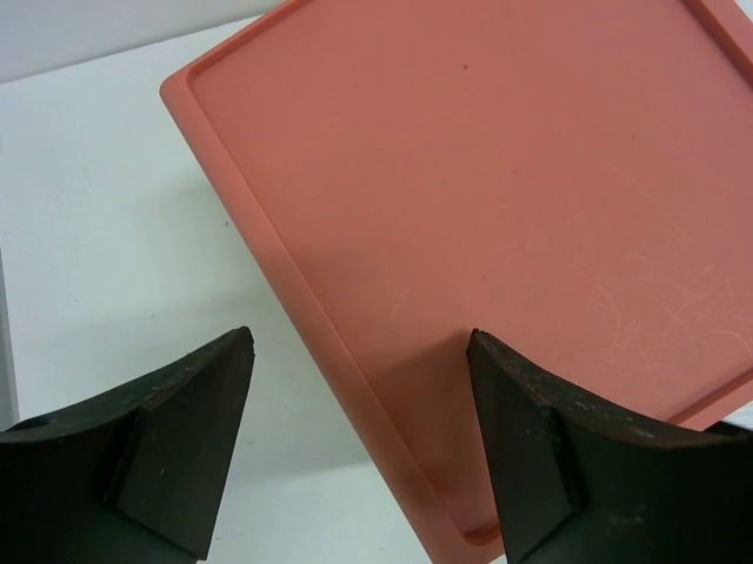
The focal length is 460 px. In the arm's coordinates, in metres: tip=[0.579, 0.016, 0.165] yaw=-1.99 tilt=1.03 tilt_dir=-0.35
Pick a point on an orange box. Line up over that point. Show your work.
Orange box: at (494, 176)
Going straight down, the gripper lands at: (360, 339)
Gap right in the image ≈ 0.045 m
Gap up in the image ≈ 0.052 m
Image right, in the arm's axes = (cos(yaw), sin(yaw)) = (cos(-1.99), sin(-1.99)) = (-0.407, -0.913)
Image up, in the arm's axes = (-sin(yaw), cos(yaw)) = (0.913, -0.407)
Move = gap right × image right + gap up × image up = 0.045 × (-0.407, -0.913) + 0.052 × (0.913, -0.407) = (0.029, -0.062) m
Goal = tip + move = (0.579, 0.016) + (0.029, -0.062) = (0.608, -0.046) m
Length of the move = √(0.029² + (-0.062)²) = 0.068 m
Lined up already (within 0.02 m)? 0.068 ≥ 0.02, so no
